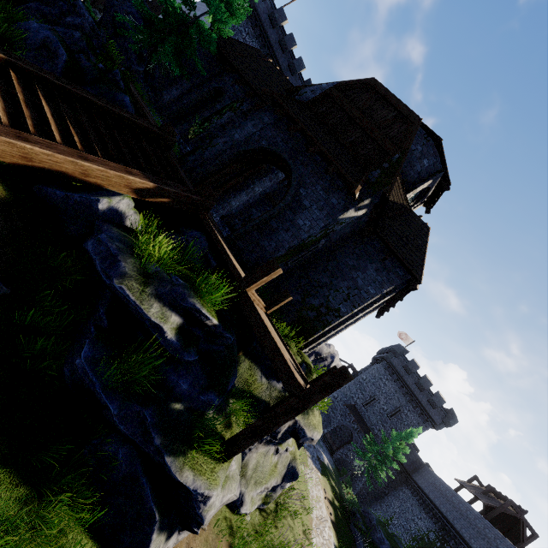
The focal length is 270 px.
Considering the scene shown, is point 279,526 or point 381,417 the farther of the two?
point 381,417

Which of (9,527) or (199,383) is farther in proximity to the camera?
(199,383)

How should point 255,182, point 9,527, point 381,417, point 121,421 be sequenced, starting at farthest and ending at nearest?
1. point 381,417
2. point 255,182
3. point 121,421
4. point 9,527

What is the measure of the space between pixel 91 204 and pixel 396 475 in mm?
48976

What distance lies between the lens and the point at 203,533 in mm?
6668

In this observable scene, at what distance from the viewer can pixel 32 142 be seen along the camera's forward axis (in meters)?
4.71

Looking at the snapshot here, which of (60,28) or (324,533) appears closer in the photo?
(60,28)

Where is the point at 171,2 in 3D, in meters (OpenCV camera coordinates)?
(-5.23, -13.89, 14.00)

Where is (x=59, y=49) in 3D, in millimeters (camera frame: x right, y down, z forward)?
(-5737, -6011, 7328)

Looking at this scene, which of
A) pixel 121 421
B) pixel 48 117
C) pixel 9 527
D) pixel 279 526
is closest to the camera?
pixel 9 527

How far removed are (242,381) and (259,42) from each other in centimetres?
3897

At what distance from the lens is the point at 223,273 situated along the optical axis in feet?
29.3

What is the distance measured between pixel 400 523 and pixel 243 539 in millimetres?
33781

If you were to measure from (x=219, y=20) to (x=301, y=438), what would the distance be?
21.1 metres

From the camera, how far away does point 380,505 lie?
3581 cm

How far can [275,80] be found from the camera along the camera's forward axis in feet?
58.7

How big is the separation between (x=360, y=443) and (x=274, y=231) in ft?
128

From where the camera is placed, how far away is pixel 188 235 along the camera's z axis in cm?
752

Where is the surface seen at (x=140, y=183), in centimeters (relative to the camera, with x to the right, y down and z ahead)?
(-307, -208, 631)

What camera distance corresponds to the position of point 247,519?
29.0ft

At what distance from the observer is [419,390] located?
1503 inches

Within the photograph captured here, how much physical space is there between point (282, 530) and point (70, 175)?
13.6 m

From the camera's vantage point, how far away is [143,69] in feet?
49.6
